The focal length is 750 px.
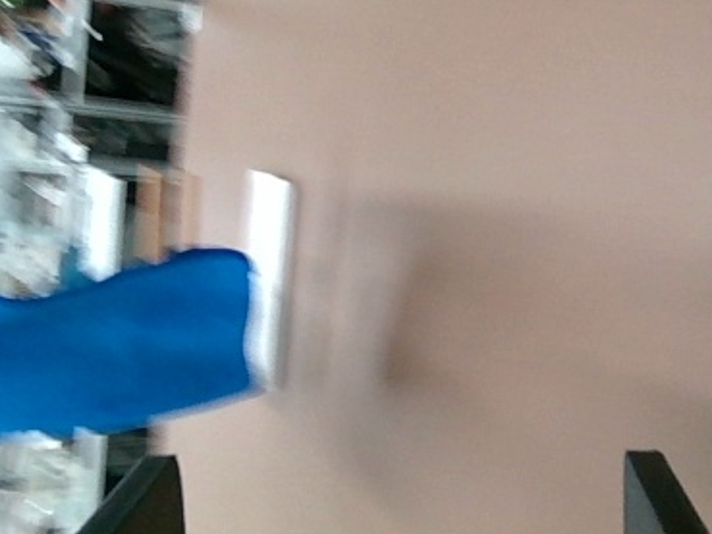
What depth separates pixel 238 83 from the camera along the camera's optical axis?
1.05 m

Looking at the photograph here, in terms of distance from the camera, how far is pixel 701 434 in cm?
33.4

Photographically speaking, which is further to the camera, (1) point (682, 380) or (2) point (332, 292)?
(2) point (332, 292)

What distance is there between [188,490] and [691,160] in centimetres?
97.8

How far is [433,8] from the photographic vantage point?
1.865 ft

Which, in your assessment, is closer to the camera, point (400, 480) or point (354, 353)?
point (400, 480)

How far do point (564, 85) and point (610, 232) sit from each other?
9.8 centimetres

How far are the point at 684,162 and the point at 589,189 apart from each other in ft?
0.22

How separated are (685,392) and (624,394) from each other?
0.04 meters

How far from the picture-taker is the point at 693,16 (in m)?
0.34

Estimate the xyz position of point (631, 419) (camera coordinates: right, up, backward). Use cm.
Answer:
(14.1, -7.8, -37.4)

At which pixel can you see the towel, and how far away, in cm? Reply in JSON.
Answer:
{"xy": [82, 346], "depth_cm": 53.5}

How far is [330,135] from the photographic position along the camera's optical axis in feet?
2.43

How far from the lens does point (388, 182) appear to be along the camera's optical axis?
2.048ft

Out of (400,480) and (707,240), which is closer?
(707,240)

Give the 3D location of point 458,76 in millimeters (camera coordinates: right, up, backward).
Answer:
(75, 140, -532)

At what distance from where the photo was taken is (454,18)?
541 mm

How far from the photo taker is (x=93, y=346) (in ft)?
1.76
